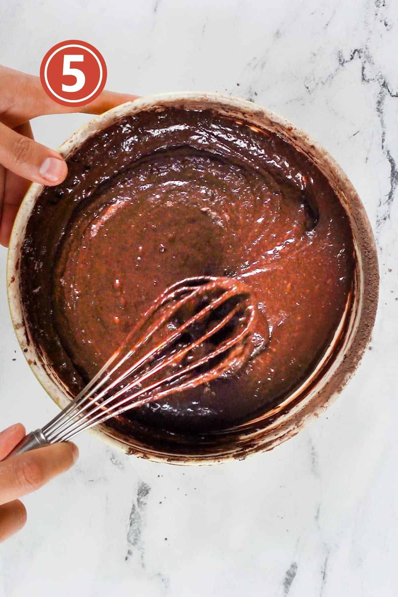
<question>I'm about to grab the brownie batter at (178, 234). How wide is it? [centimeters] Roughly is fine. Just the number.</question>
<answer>18</answer>
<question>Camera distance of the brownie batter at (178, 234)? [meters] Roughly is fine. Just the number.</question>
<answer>0.42</answer>
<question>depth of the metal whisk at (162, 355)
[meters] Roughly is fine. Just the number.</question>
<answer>0.43</answer>
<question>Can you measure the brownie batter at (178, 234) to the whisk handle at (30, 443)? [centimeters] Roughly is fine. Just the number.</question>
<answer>14</answer>
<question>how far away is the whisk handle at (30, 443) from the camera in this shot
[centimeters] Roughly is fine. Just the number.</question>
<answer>40</answer>
